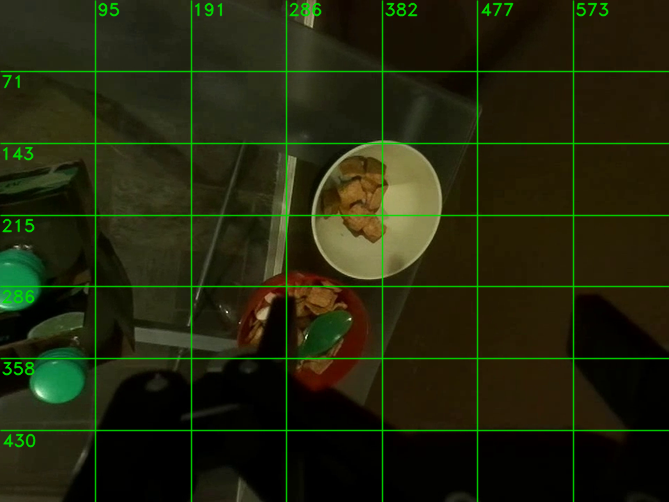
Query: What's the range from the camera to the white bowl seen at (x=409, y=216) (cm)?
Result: 45 centimetres.
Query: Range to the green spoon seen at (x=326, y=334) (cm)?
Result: 46 centimetres.
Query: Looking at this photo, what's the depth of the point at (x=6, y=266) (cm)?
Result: 24 centimetres.
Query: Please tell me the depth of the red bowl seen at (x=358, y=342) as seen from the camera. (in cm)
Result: 47 centimetres.
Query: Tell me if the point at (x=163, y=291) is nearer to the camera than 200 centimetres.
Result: Yes.
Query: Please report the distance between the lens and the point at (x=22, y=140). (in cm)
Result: 103 centimetres.
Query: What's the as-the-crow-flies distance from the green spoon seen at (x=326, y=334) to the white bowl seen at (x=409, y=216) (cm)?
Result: 13 centimetres.
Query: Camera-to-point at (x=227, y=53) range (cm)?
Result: 39 centimetres.
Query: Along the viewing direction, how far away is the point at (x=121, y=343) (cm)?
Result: 33 centimetres.
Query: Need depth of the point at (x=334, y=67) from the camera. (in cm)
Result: 42 centimetres.
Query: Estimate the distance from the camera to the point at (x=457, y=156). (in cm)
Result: 50 centimetres.
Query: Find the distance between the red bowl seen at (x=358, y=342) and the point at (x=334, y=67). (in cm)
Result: 24 centimetres.
